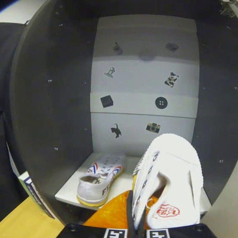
| range to the shelf @ (70, 189) | 26.7 cm |
| estimated depth of the spot at (142, 92) | 40.5 cm |
| front-most of the spot at (180, 116), the spot at (58, 42) | the spot at (58, 42) |
| range to the spot at (169, 77) | 38.0 cm |
| range the shelf @ (70, 189) to the spot at (192, 48) | 56.3 cm |
| the spot at (89, 46) range from camera | 37.7 cm |
| Euclidean distance the spot at (236, 146) to the spot at (180, 116) | 24.4 cm |
| the spot at (192, 48) distance from lens | 34.3 cm |
